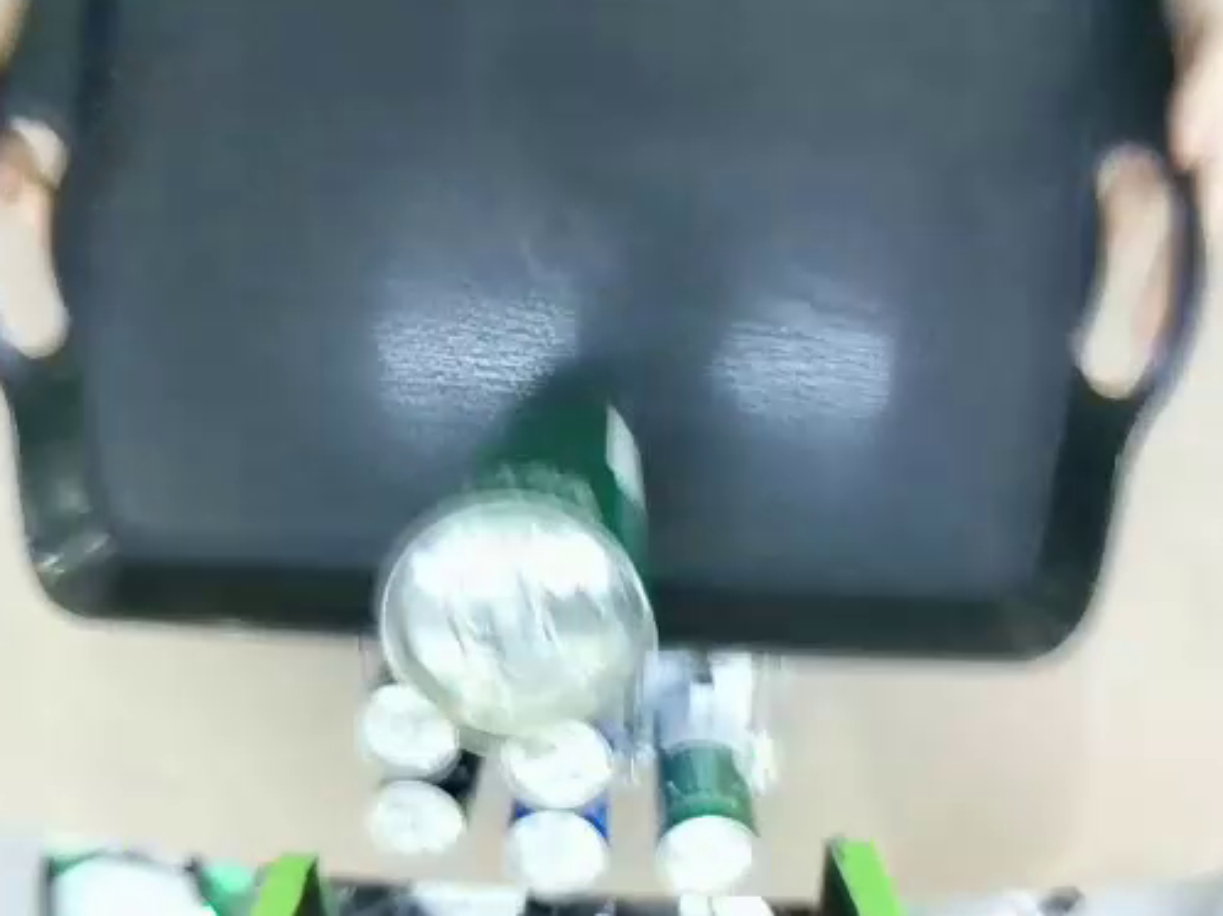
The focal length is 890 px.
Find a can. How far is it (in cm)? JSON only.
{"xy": [558, 764], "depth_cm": 40.0}
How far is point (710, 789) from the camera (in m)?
0.434
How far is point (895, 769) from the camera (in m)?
0.562
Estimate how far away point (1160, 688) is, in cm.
53.6
